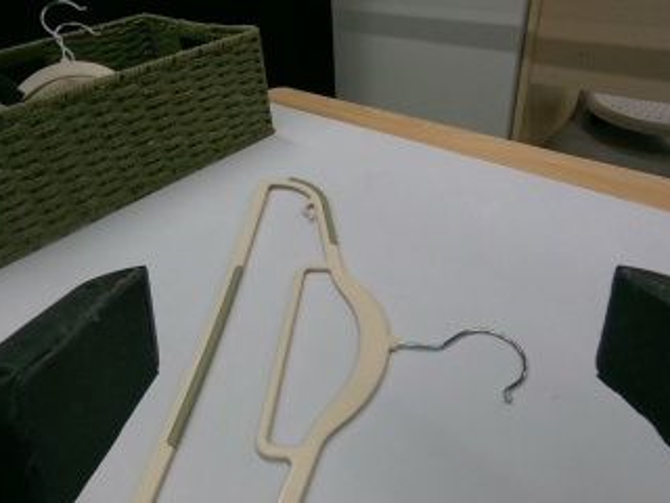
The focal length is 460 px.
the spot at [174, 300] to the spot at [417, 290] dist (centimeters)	18
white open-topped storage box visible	0
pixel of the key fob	not visible
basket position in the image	[99, 103]
